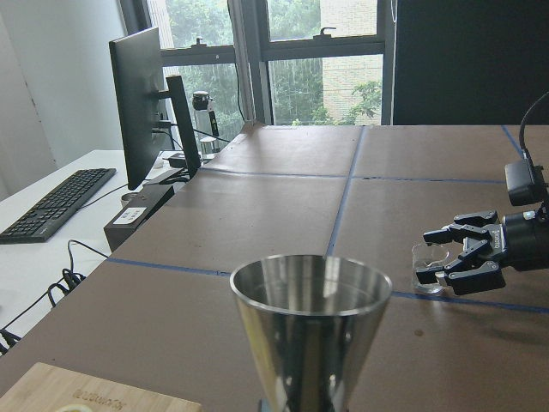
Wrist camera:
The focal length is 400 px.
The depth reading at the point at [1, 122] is 206.5 cm.
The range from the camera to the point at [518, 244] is 48.8 cm.
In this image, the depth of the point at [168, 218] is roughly 84.9 cm.
